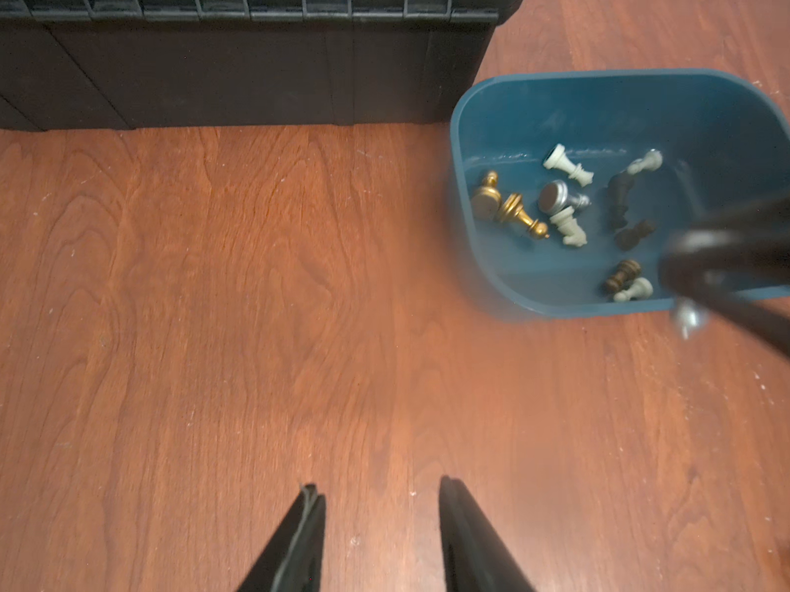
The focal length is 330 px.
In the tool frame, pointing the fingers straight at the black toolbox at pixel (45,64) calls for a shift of 22.4 cm to the left and 11.9 cm up.
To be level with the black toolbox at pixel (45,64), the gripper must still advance 19.7 cm.
